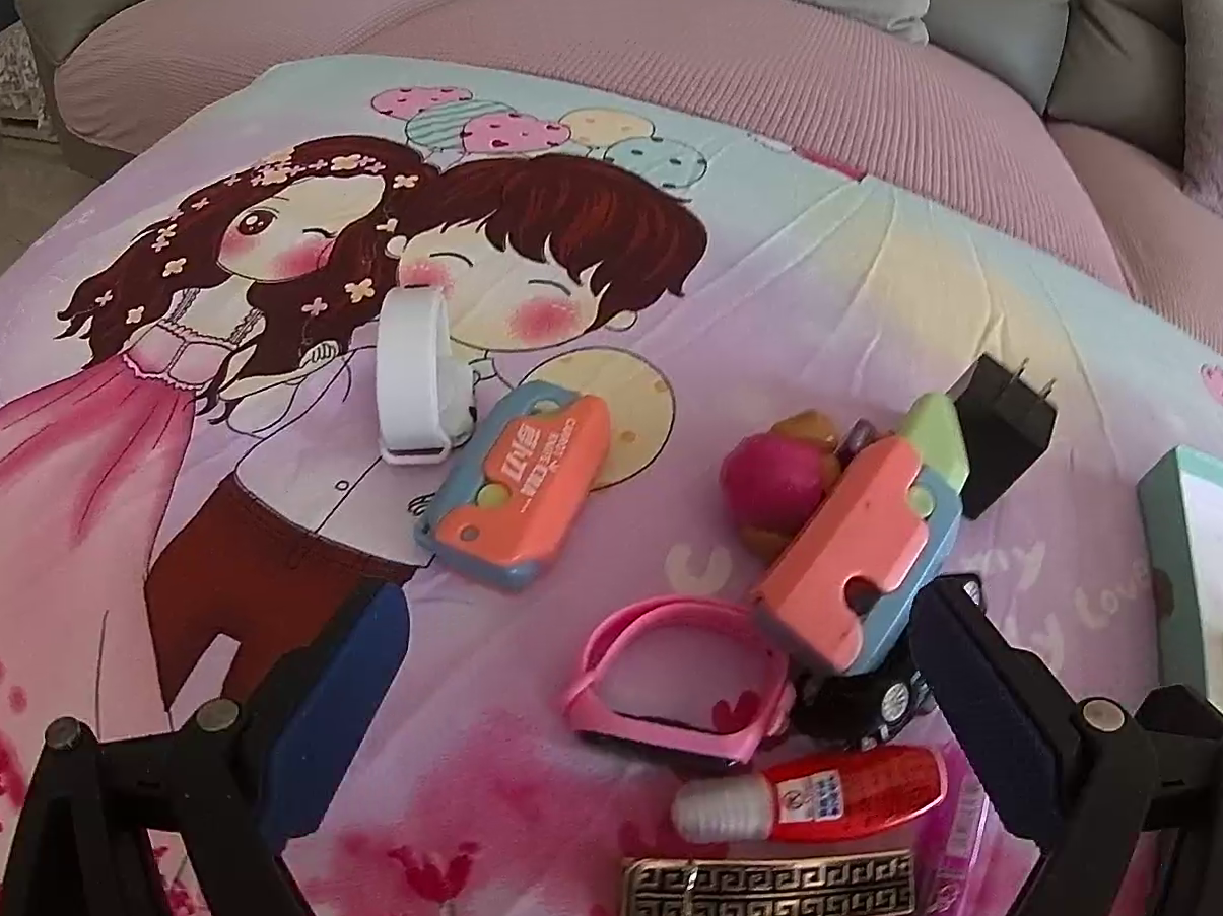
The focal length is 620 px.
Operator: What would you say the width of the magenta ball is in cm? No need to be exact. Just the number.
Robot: 3
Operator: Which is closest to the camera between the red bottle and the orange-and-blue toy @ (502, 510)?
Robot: red bottle
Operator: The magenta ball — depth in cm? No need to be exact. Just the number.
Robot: 18
